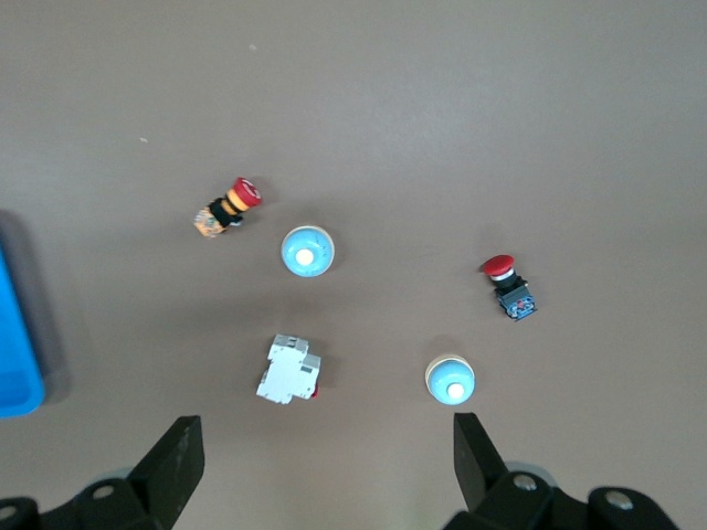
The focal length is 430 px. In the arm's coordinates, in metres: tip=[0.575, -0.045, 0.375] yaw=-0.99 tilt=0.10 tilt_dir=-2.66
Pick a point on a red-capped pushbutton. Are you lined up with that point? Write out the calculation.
Red-capped pushbutton: at (244, 188)
Spot straight below the gripper: (347, 248)
Gap right in the picture ≈ -0.115 m
Gap up in the picture ≈ 0.076 m
Picture right, in the arm's axes = (cos(yaw), sin(yaw)) = (cos(-0.99), sin(-0.99)) = (0.549, -0.836)
Picture up, in the arm's axes = (-sin(yaw), cos(yaw)) = (0.836, 0.549)
Move = gap right × picture right + gap up × picture up = -0.115 × (0.549, -0.836) + 0.076 × (0.836, 0.549) = (0.000, 0.138) m
New position = tip + move = (0.575, -0.045) + (0.000, 0.138) = (0.575, 0.093) m
Distance to move = √(0.000² + 0.138²) = 0.138 m
Lined up (within 0.02 m)? 0.138 ≥ 0.02, so no
